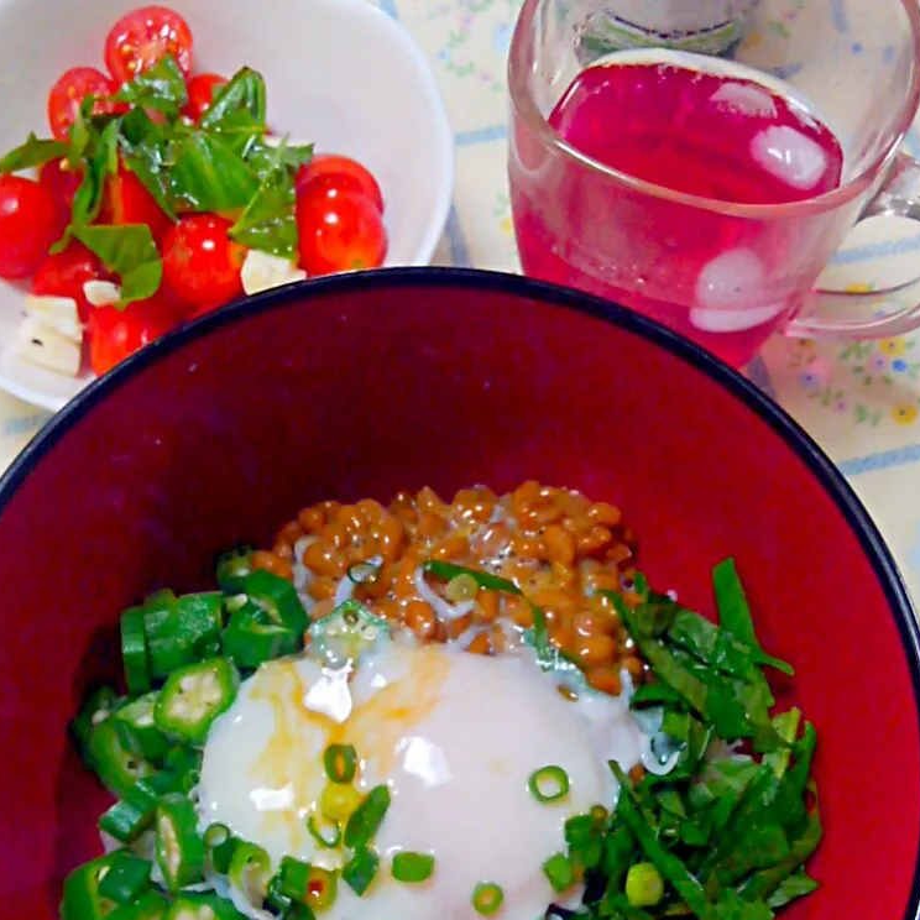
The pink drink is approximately 6.7 cm in width.
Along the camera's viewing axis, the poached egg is 34.1 cm out.
